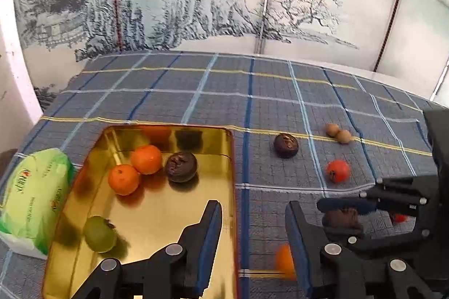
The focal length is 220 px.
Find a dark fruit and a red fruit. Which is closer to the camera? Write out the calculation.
Dark fruit: at (181, 166), depth ≈ 25.6 cm
Red fruit: at (337, 170), depth ≈ 28.4 cm
Comparison: 25.6 < 28.4
Closer to the camera: dark fruit
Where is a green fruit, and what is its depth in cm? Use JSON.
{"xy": [100, 234], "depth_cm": 17.1}
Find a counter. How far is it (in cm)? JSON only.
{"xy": [274, 92], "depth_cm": 46.2}
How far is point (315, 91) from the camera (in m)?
0.493
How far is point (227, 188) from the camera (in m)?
0.271
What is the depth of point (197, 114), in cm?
37.2
